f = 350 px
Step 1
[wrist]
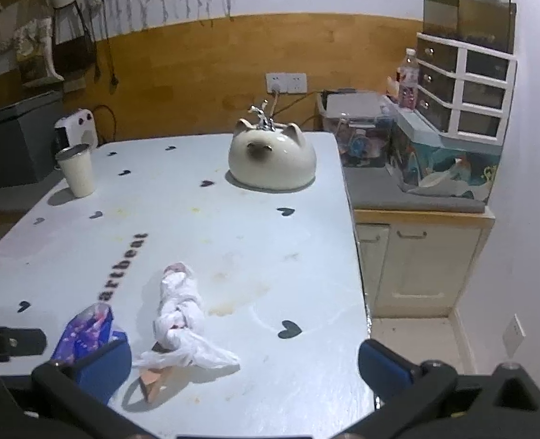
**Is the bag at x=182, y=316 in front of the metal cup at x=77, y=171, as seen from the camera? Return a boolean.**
True

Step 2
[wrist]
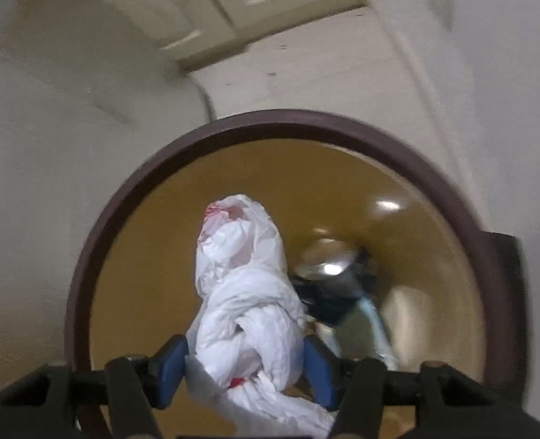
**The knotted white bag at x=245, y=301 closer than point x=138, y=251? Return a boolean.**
True

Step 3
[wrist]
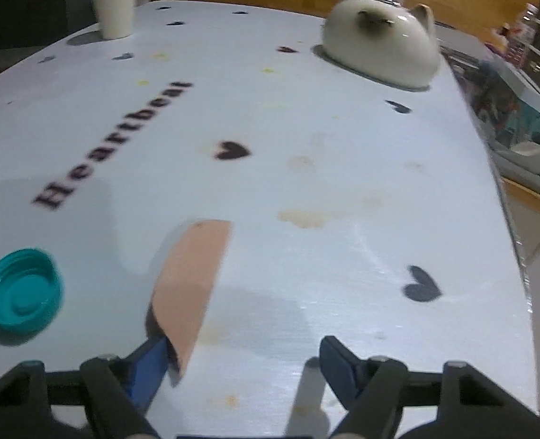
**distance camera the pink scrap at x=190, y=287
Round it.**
It's about 0.17 m away.

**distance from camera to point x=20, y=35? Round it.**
Point x=20, y=35 sits about 1.12 m away.

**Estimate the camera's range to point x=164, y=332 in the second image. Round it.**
Point x=164, y=332 in the second image sits about 0.25 m away.

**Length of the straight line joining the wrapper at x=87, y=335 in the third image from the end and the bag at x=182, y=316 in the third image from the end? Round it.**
approx 0.11 m

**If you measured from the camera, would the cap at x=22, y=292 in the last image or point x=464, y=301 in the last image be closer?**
The cap at x=22, y=292 in the last image sits closer.

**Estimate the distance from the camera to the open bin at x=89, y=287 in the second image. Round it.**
Looks like 0.20 m.

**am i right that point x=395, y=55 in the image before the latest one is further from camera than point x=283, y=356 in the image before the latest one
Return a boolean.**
True

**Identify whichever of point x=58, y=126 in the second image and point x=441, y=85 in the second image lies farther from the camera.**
Point x=441, y=85 in the second image is farther.

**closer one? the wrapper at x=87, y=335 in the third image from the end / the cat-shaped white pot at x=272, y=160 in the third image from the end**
The wrapper sits closer.

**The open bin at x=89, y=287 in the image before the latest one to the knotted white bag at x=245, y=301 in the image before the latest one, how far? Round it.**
About 0.13 m.

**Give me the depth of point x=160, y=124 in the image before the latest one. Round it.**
Roughly 0.63 m from the viewpoint.

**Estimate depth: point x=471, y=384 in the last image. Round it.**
About 0.07 m from the camera.

